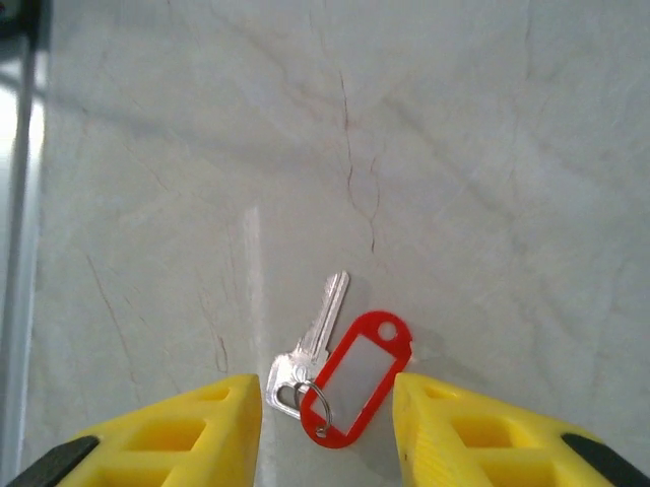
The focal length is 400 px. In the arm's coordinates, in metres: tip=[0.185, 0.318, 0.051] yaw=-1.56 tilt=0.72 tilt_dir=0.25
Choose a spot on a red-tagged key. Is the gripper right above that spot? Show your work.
Red-tagged key: pixel (352, 383)
Spot straight below the gripper: (353, 378)
Gap right in the image ≈ 0.000 m
Gap up in the image ≈ -0.001 m
Image right, in the arm's axes = (cos(yaw), sin(yaw)) = (cos(-1.56), sin(-1.56)) = (0.011, -1.000)
Image up, in the arm's axes = (-sin(yaw), cos(yaw)) = (1.000, 0.011)
Move = gap right × image right + gap up × image up = 0.000 × (0.011, -1.000) + (-0.001) × (1.000, 0.011) = (-0.001, 0.000) m
New position = tip + move = (0.185, 0.318) + (-0.001, 0.000) = (0.184, 0.318) m
Distance to move = √((-0.001)² + 0.000²) = 0.001 m
Lined up (within 0.02 m)? 0.001 < 0.02, so yes
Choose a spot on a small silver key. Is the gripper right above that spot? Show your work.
Small silver key: pixel (291, 367)
Spot straight below the gripper: (353, 378)
Gap right in the image ≈ -0.022 m
Gap up in the image ≈ 0.004 m
Image right, in the arm's axes = (cos(yaw), sin(yaw)) = (cos(-1.56), sin(-1.56)) = (0.011, -1.000)
Image up, in the arm's axes = (-sin(yaw), cos(yaw)) = (1.000, 0.011)
Move = gap right × image right + gap up × image up = -0.022 × (0.011, -1.000) + 0.004 × (1.000, 0.011) = (0.004, 0.022) m
New position = tip + move = (0.185, 0.318) + (0.004, 0.022) = (0.189, 0.340) m
Distance to move = √(0.004² + 0.022²) = 0.022 m
Lined up (within 0.02 m)? 0.022 ≥ 0.02, so no
